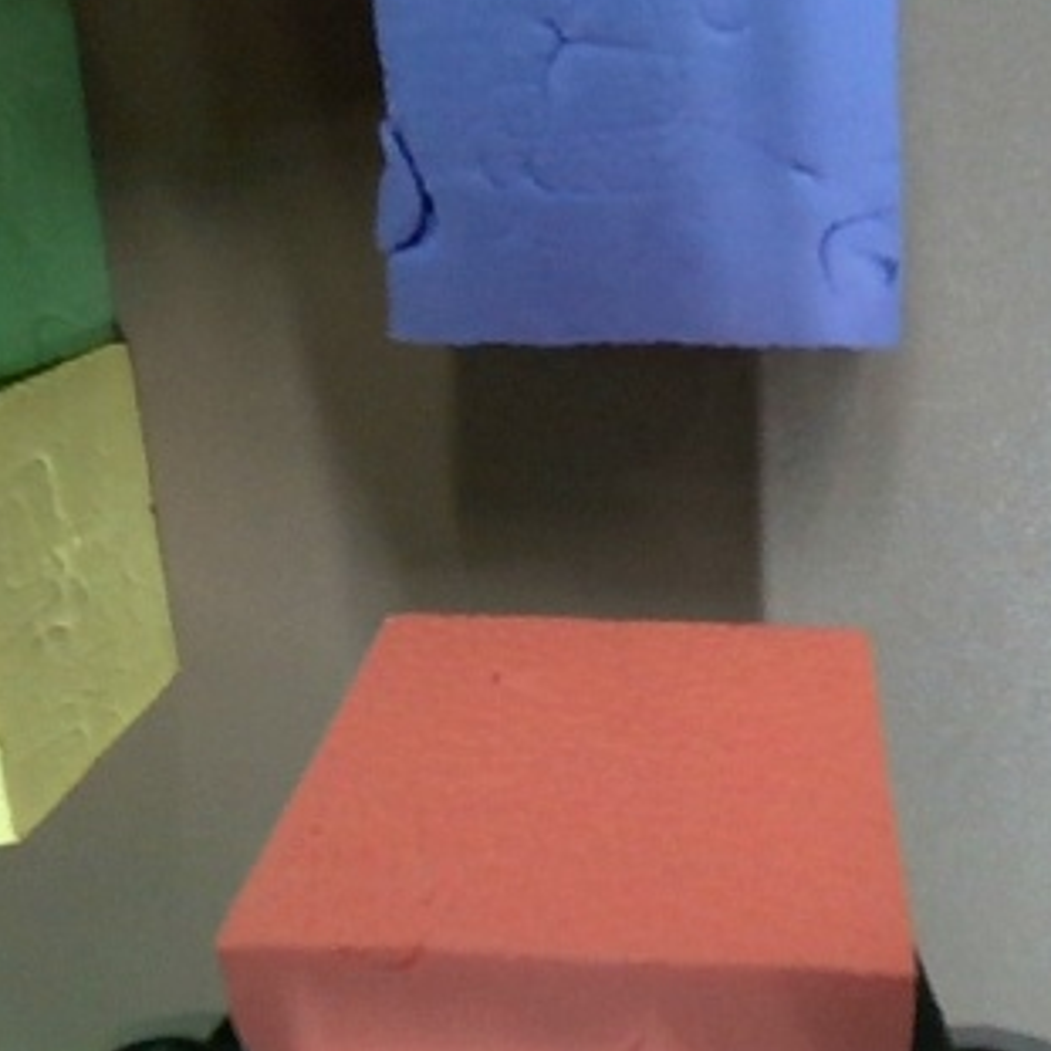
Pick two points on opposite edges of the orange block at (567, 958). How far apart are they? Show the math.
Actual size ~ 5.7 cm
Edge pixels: (221, 958), (910, 958)
Size in pixels = 910 - 221 = 689 px
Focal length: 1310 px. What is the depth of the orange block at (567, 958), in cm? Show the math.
Depth = focal length * actual size / size in pixels = 1310 * 5.7 / 689 = 10.8 cm
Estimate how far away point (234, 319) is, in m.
0.218
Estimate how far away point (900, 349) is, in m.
0.208
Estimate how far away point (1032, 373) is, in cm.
20.7
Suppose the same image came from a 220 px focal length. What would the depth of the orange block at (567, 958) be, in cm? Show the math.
Depth = focal length * actual size / size in pixels = 220 * 5.7 / 689 = 1.8 cm
